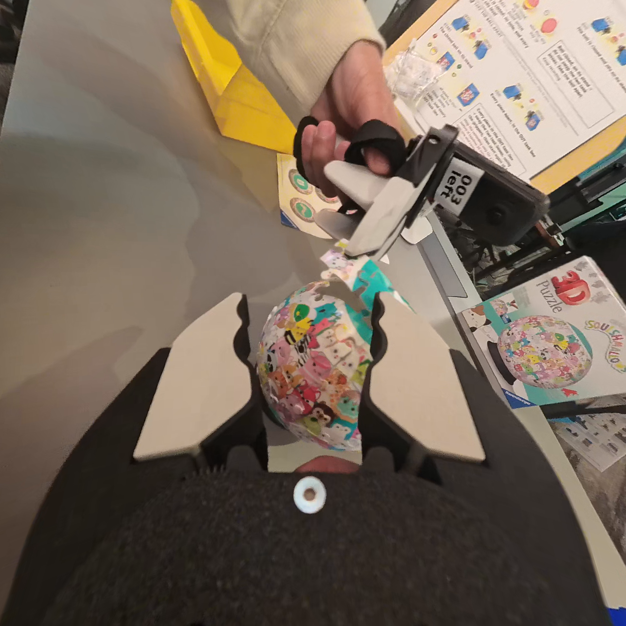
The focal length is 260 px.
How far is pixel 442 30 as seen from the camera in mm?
405

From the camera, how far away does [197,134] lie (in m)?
0.332

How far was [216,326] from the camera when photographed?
0.323 ft

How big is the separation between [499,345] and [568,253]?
1368 millimetres

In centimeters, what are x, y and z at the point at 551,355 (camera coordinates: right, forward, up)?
(38.0, 41.9, -6.7)

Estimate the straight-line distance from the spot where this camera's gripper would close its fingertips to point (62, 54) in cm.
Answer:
39.0

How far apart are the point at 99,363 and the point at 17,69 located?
29.0 centimetres

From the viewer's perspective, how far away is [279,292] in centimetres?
29.4

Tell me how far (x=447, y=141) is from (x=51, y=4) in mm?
466

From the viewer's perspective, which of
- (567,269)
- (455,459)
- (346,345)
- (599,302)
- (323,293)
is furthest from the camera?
(567,269)

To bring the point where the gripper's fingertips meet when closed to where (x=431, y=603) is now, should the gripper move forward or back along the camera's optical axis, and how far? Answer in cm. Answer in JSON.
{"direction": "back", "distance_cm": 10.6}

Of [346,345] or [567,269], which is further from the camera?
[567,269]

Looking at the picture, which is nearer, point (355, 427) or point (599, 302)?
point (355, 427)

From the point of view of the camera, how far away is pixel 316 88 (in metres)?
0.205

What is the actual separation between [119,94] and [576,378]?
0.711 meters

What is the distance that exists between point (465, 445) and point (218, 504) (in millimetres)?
55

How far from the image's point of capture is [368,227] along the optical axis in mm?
149

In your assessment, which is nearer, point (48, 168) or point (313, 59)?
point (313, 59)

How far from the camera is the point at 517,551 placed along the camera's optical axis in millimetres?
45

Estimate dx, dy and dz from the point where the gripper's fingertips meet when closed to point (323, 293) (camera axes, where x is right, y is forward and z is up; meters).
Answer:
(0.007, 0.024, 0.003)

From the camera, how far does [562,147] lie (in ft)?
1.264

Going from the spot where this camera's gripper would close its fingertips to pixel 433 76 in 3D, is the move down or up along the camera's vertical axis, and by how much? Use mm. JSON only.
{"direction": "up", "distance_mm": 346}

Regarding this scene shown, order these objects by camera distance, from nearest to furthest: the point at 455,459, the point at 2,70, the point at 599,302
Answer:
the point at 455,459 < the point at 599,302 < the point at 2,70

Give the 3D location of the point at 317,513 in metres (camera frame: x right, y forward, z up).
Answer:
(0.001, 0.047, -0.036)

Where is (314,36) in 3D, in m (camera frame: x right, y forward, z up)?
(0.001, 0.191, 0.201)

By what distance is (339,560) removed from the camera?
41mm

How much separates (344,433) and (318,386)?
3.3cm
